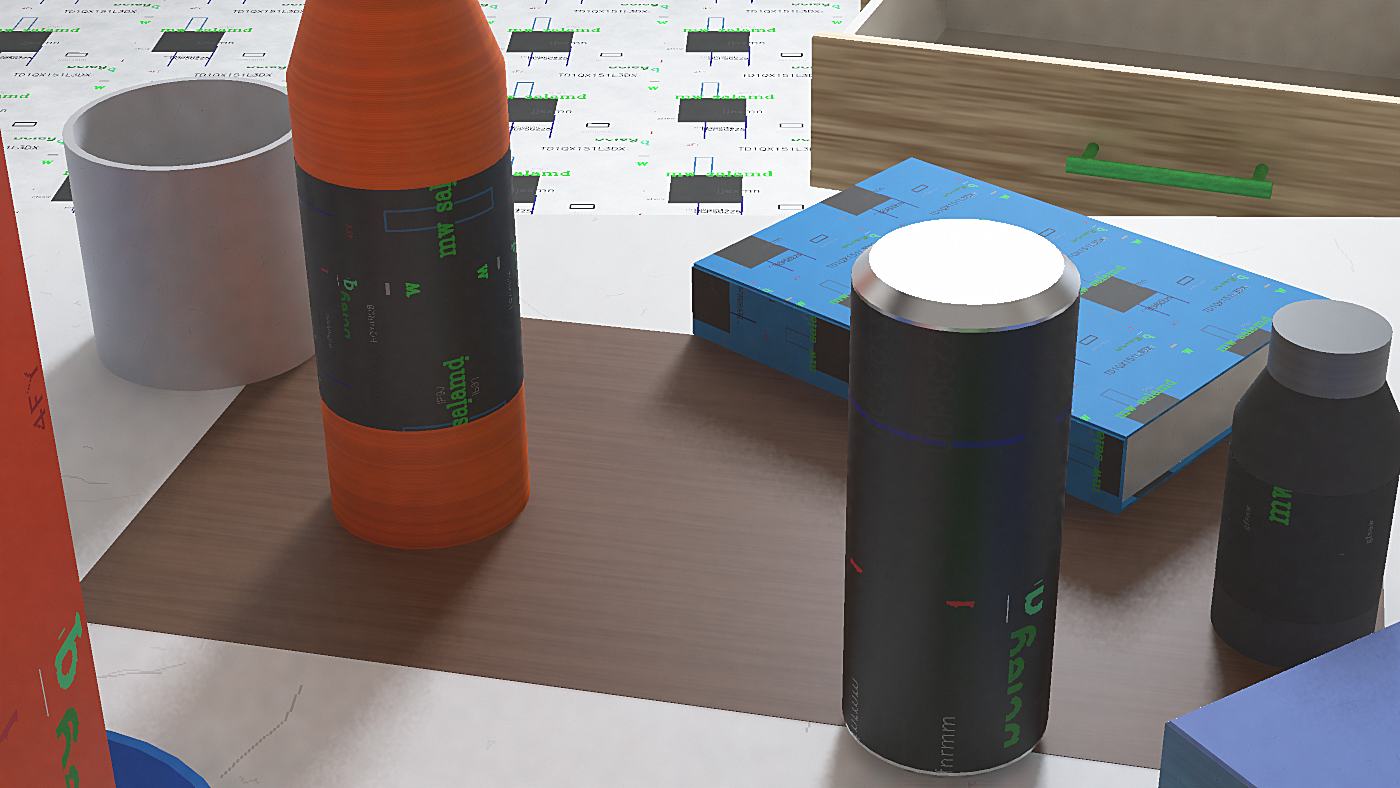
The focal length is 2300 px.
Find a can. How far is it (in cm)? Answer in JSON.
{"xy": [955, 492], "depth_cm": 53.4}
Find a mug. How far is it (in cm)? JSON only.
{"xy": [191, 232], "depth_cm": 73.2}
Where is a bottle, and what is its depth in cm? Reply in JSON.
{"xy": [1309, 488], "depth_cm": 59.0}
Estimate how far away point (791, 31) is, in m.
3.300
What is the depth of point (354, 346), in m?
0.645
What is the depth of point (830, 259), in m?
0.778
